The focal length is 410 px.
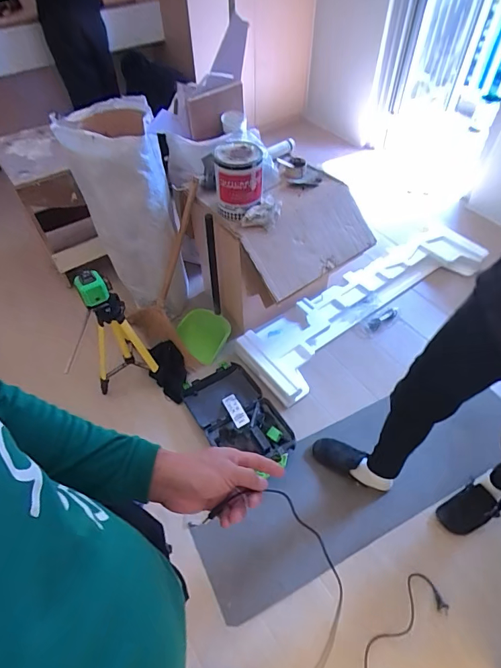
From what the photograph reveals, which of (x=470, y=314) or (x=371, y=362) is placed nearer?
(x=470, y=314)

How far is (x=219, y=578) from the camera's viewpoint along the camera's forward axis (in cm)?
126.7

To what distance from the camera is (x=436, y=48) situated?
7.246ft

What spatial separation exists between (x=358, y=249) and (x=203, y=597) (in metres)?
1.297

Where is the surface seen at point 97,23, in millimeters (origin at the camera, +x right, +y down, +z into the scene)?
(-785, -1589, 2074)

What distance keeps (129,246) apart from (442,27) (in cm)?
195.8

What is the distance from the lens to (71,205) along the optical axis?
1.670 m

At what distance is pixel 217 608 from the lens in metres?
1.224

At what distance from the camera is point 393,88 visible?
6.837 feet

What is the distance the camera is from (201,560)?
129.4 cm

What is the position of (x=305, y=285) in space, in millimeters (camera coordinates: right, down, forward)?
(198, -173, 1463)

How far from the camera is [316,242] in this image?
4.811ft

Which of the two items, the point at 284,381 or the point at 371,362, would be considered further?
the point at 371,362

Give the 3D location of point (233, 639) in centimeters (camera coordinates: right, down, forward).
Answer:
(-4.9, 88.2, 117.1)

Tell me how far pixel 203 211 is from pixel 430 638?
1524 mm

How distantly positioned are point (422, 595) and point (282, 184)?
1451mm

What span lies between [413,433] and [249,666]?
787 millimetres

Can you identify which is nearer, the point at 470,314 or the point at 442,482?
the point at 470,314

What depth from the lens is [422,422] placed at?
3.451 feet

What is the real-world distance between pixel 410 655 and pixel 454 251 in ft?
5.408

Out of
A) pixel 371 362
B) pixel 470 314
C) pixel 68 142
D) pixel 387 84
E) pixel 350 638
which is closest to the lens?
pixel 470 314

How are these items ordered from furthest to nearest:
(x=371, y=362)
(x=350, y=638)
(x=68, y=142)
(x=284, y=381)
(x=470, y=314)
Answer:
(x=371, y=362) > (x=284, y=381) > (x=68, y=142) > (x=350, y=638) > (x=470, y=314)

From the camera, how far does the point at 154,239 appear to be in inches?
60.89
